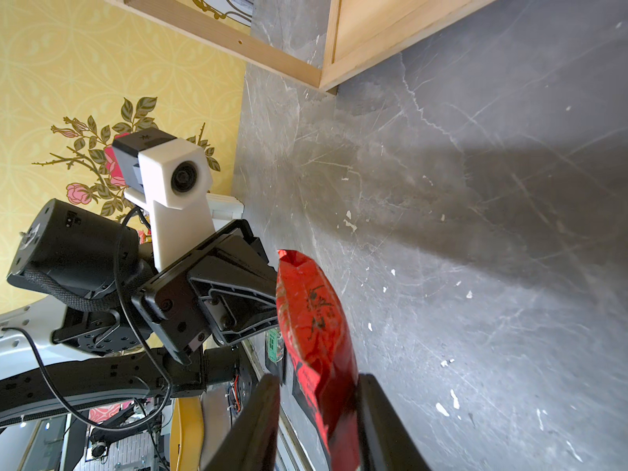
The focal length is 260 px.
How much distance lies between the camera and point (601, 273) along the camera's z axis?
12.9cm

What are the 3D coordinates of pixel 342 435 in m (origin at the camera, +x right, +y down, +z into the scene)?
(0.009, 0.060, 0.085)

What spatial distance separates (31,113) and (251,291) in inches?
27.70

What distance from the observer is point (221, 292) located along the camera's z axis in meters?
0.19

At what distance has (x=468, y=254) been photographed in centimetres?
18.2

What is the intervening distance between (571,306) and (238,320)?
20.6cm

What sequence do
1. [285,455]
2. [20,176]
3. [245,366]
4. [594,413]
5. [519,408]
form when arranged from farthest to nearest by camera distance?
[20,176] > [245,366] > [285,455] > [519,408] > [594,413]

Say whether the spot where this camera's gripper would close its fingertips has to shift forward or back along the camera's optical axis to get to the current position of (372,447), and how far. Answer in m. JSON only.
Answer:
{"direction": "back", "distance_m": 0.025}

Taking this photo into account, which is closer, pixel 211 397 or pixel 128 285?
pixel 128 285

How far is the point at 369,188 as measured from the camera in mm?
268

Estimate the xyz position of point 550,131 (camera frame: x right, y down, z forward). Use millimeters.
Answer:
(134, -55, 151)

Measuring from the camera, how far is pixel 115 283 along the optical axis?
8.99 inches

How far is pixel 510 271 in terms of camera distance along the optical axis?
160mm

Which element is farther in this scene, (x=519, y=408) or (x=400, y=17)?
(x=400, y=17)

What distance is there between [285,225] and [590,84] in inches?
13.46

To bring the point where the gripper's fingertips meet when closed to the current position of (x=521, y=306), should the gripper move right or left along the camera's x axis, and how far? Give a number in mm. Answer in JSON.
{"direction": "right", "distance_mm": 120}

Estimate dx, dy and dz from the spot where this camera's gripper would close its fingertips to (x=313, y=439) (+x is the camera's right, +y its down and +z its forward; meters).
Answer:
(0.000, 0.177, 0.222)

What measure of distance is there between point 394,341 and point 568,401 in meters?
0.11

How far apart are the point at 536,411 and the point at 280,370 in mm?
310

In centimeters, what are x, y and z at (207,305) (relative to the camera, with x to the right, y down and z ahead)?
(-7.9, 4.9, 19.6)

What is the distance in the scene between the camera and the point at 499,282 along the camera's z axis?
0.16m

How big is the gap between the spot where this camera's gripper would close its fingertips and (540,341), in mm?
134

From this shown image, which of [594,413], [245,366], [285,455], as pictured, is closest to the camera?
[594,413]

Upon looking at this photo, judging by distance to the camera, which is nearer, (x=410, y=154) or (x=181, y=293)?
(x=181, y=293)

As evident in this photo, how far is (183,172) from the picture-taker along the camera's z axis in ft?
0.55

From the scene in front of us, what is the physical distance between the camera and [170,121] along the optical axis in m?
0.66

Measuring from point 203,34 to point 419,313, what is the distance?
291 millimetres
